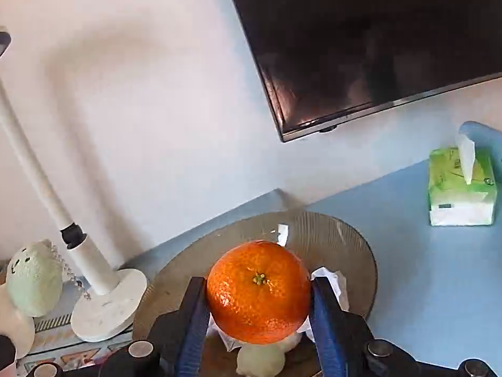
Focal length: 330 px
Suppose a half-photo thumbnail must include the white desk lamp. Which half, left or right, should it show?
left

If the left half of the photo were blacked out, could you still see the white desk lamp?
no

Suppose a depth sensor's output is colored so far things are bright and near things are dark. Which of the white desk lamp or the orange seen at (258, 284) shows up brighter?
the white desk lamp

